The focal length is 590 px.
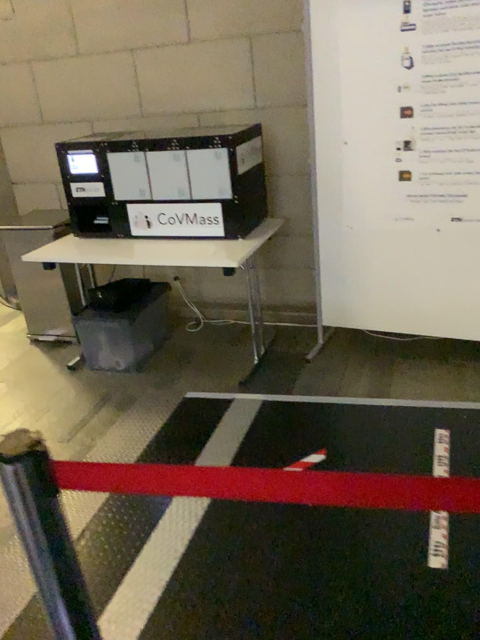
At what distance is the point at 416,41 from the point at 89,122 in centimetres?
226

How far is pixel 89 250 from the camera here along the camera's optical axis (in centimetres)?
312

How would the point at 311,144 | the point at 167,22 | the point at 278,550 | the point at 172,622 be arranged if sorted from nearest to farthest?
1. the point at 172,622
2. the point at 278,550
3. the point at 311,144
4. the point at 167,22

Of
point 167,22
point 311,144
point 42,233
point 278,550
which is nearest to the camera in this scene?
point 278,550

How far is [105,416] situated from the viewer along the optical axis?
2.87 m

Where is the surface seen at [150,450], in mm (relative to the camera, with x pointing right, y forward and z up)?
(-389, 2557, -565)

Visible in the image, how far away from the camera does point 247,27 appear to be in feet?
11.1

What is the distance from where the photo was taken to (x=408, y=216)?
9.42 ft

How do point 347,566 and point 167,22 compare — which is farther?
point 167,22

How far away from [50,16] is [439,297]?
2960 millimetres

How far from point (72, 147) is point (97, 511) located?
1888 mm

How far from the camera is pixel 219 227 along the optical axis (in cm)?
300

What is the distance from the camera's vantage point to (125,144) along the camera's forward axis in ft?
9.86

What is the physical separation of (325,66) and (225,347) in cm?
161

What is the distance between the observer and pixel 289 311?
379 centimetres

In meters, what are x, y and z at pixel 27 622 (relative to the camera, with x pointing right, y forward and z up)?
(-0.65, 1.81, -0.93)

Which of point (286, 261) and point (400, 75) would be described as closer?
point (400, 75)

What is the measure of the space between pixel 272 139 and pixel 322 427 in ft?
6.27

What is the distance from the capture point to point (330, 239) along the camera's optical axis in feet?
10.2

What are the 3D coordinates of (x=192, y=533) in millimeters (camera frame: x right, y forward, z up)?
(-164, 2021, -731)

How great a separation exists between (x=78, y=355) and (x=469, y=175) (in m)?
2.33

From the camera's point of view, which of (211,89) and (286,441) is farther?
(211,89)

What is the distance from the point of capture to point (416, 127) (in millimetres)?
2682
